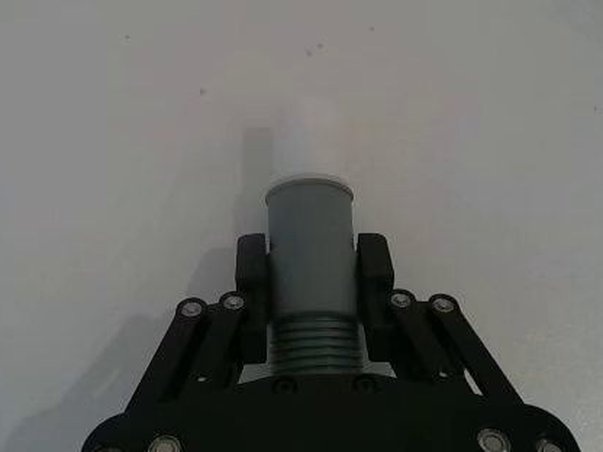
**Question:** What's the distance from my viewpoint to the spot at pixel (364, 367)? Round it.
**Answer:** Approx. 6 inches.

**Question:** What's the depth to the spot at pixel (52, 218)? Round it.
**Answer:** Approx. 7 inches.

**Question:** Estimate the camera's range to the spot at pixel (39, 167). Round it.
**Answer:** Approx. 7 inches.

